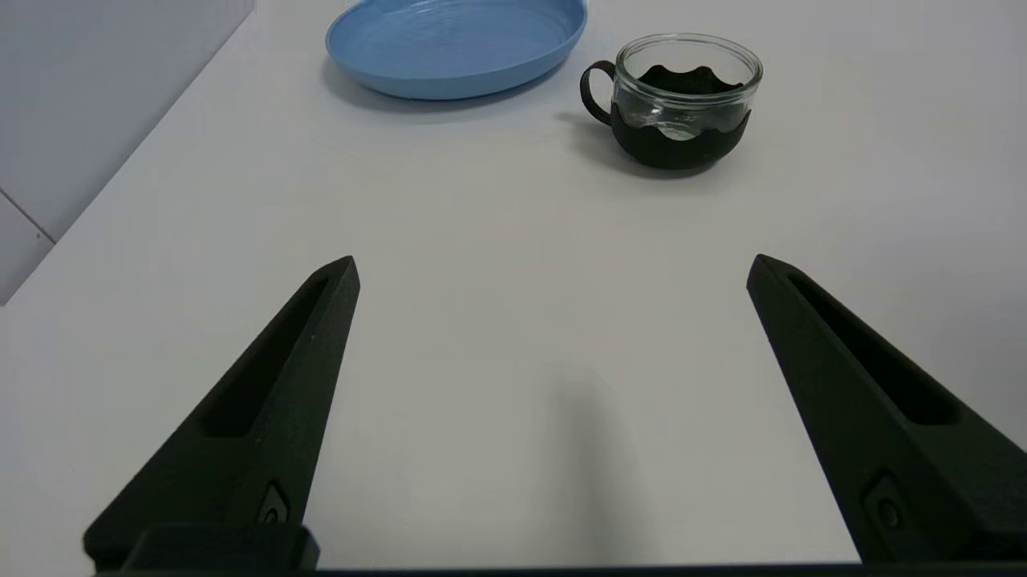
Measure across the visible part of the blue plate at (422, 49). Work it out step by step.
True span ≈ 18.8 cm
Opposite edges: (327, 50), (571, 50)
Span in pixels = 571 - 327 = 244 px
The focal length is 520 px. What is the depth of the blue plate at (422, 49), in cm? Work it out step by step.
Distance from the camera = focal length × true span / span in pixels = 520 × 18.8 / 244 = 40.1 cm
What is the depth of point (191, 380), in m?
0.22
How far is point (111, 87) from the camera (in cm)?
35.0
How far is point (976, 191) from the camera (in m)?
0.27
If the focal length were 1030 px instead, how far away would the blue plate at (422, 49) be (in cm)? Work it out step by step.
Distance from the camera = focal length × true span / span in pixels = 1030 × 18.8 / 244 = 79.4 cm
